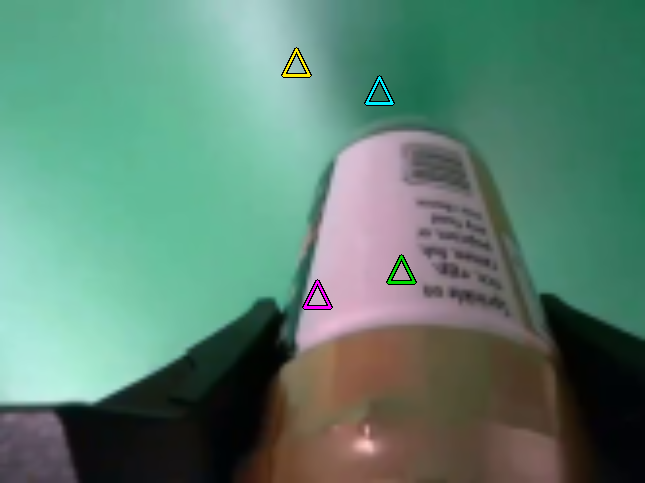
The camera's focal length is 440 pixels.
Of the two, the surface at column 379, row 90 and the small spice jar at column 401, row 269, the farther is the surface at column 379, row 90.
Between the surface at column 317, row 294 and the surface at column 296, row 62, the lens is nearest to the surface at column 317, row 294.
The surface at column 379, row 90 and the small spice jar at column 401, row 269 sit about 0.135 m from each other.
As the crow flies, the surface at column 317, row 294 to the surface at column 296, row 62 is 0.140 m.
